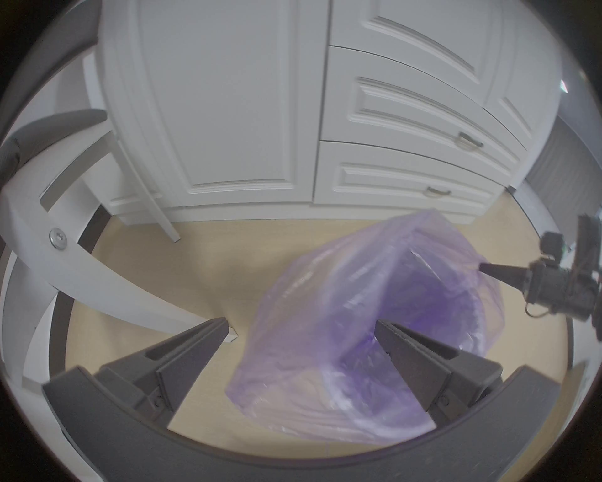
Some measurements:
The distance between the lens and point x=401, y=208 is 0.483 metres.
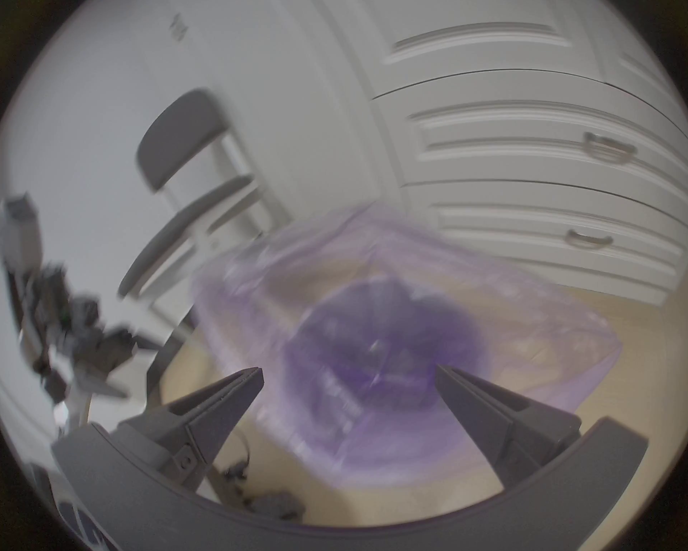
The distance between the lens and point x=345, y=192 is 0.463 metres.
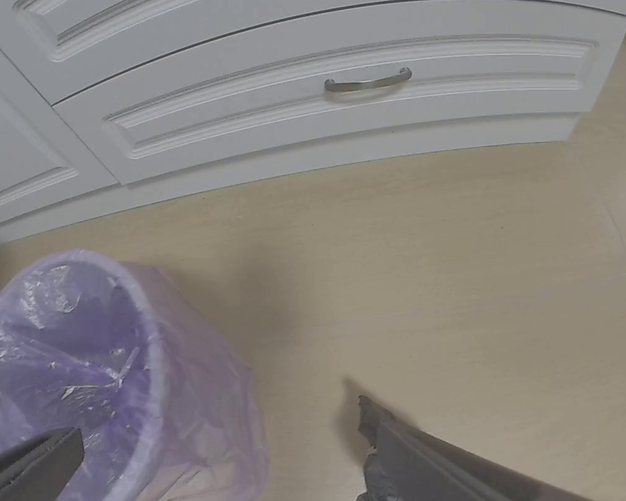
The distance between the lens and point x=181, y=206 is 0.535 metres.
